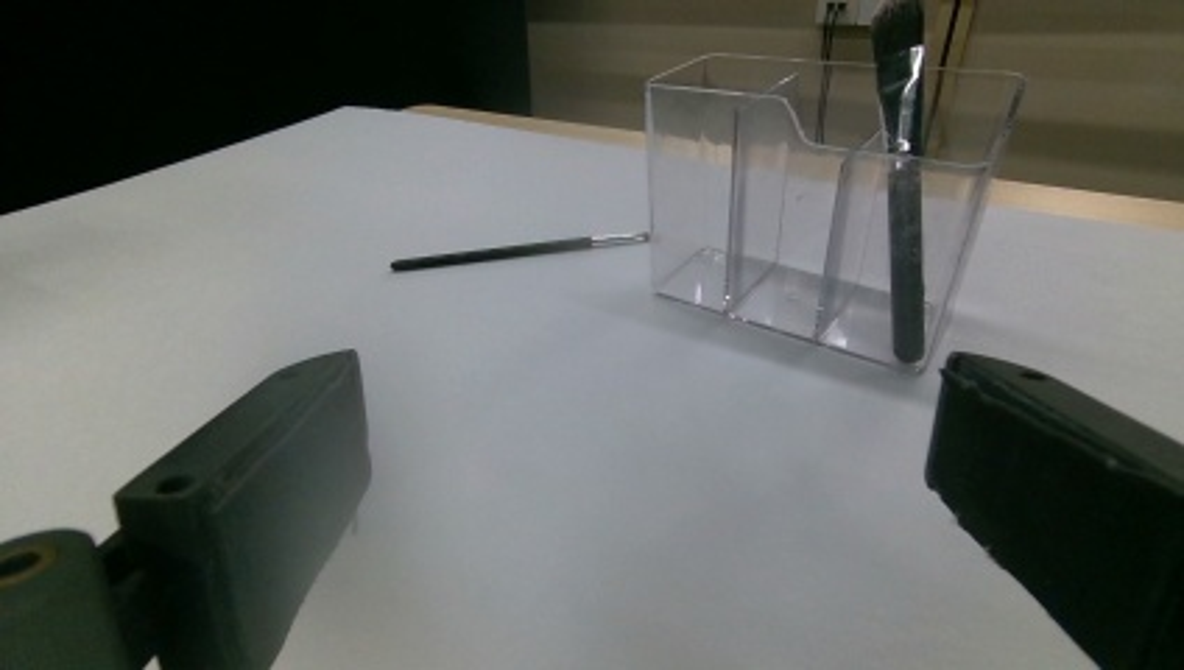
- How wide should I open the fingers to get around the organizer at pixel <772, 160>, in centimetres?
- 12.4cm.
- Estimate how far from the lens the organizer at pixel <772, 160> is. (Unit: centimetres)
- 22.7cm.
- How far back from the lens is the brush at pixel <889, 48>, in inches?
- 9.2in.
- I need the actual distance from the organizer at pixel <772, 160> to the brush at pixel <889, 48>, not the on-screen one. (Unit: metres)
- 0.066m.
